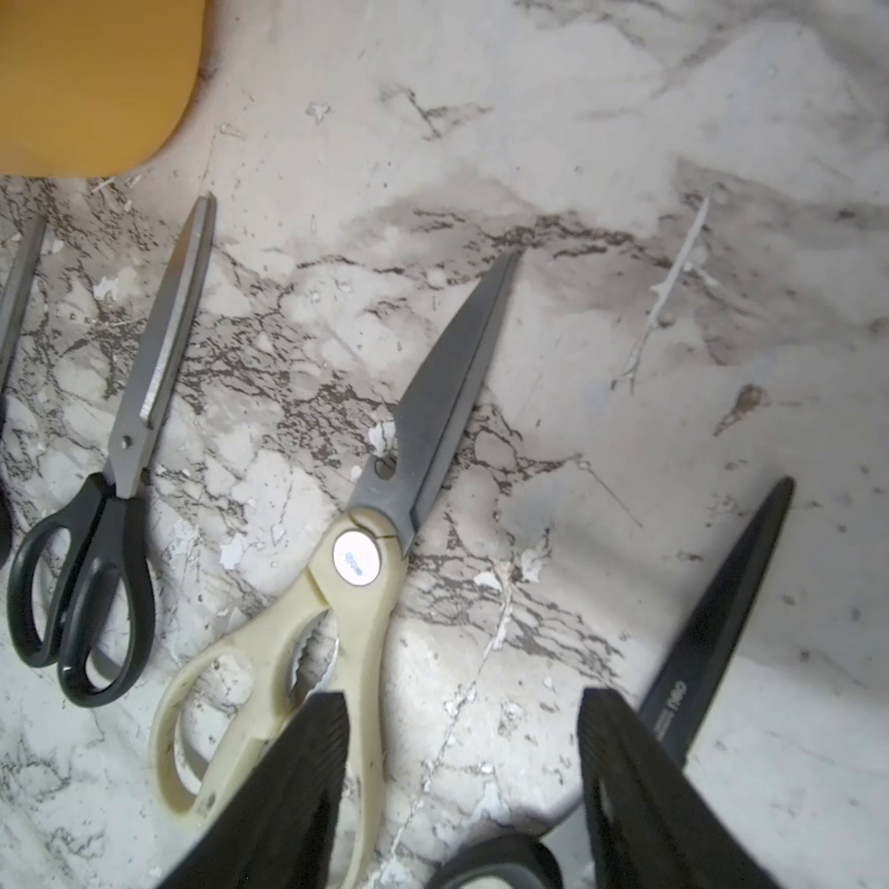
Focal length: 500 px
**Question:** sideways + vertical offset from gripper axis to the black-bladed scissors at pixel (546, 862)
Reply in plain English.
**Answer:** Correction is 2.5 centimetres to the right and 5.9 centimetres down.

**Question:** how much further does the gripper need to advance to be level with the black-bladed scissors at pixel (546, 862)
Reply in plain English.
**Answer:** Something like 0.7 centimetres.

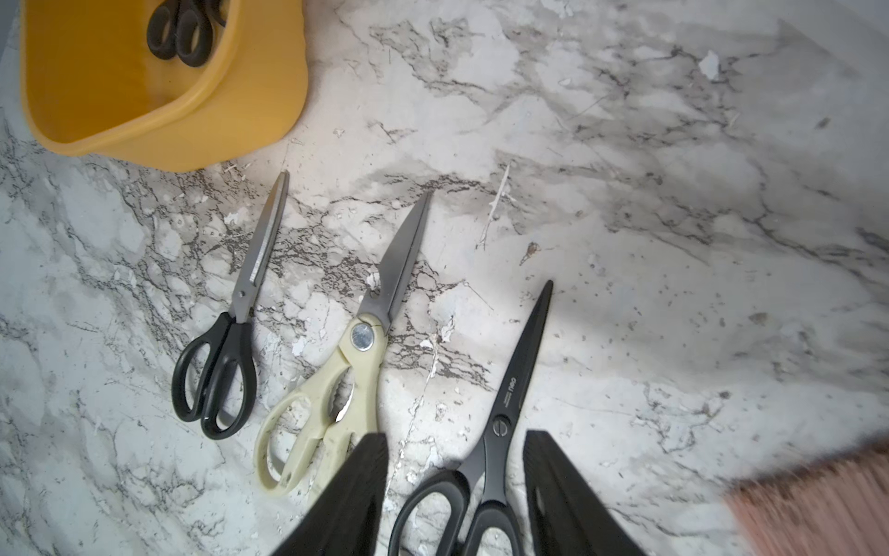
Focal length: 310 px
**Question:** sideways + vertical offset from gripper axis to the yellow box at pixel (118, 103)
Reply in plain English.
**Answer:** Correction is 22.8 centimetres to the left and 9.2 centimetres up.

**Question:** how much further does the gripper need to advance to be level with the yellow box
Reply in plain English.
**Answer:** Something like 17.8 centimetres.

